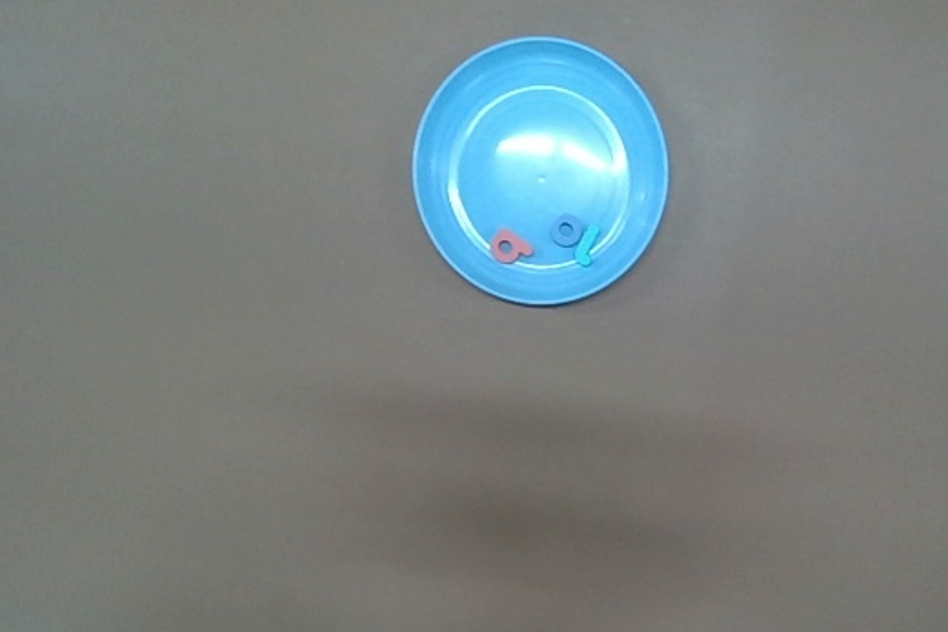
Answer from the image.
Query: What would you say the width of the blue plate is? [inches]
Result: From the image, the width of the blue plate is estimated at 7.7 inches.
